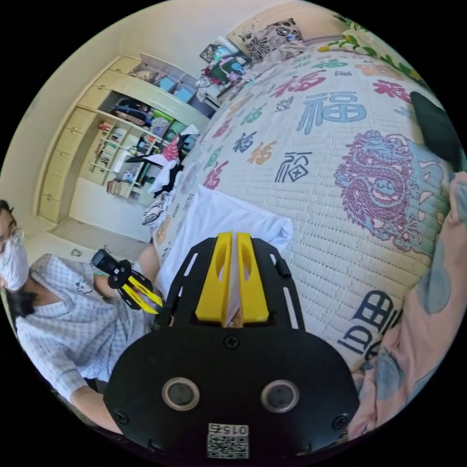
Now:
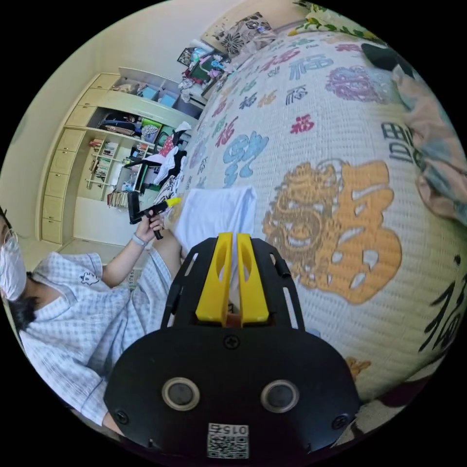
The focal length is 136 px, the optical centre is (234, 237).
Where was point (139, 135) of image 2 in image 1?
[149, 127]
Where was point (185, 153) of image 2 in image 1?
[181, 168]
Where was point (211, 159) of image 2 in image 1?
[195, 203]
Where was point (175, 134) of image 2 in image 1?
[180, 137]
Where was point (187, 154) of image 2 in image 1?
[183, 170]
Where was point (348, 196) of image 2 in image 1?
hidden
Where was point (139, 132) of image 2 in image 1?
[149, 123]
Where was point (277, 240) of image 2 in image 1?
hidden
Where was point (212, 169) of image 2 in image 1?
[193, 217]
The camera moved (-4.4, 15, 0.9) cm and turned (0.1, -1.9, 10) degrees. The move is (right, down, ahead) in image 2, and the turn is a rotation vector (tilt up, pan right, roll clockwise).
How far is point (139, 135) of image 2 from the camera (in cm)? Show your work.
In image 1: (149, 127)
Lens distortion: too large to triangulate
Depth ≈ 142.1 cm
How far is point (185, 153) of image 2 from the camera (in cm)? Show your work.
In image 1: (181, 168)
Lens distortion: too large to triangulate
Depth ≈ 64.8 cm
